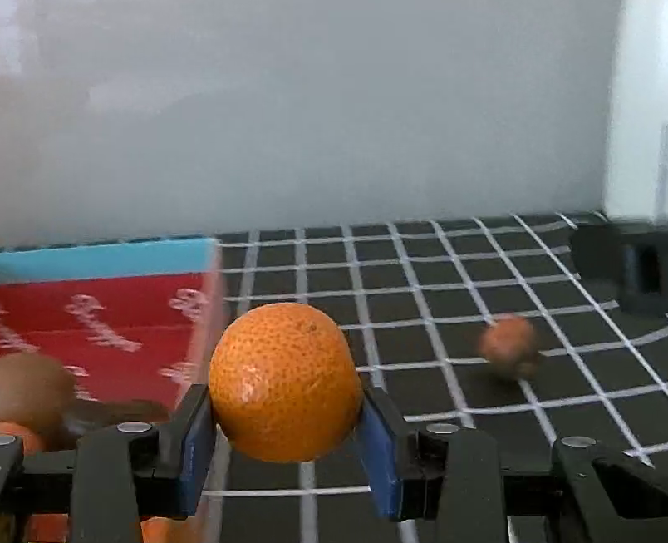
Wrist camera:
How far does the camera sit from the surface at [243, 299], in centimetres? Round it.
41
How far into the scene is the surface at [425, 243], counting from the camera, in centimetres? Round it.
48
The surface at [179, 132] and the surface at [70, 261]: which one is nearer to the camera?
surface at [70, 261]
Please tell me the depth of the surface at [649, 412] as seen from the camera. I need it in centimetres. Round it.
28
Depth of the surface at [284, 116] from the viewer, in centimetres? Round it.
51
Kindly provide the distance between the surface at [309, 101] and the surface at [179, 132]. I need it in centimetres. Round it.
12
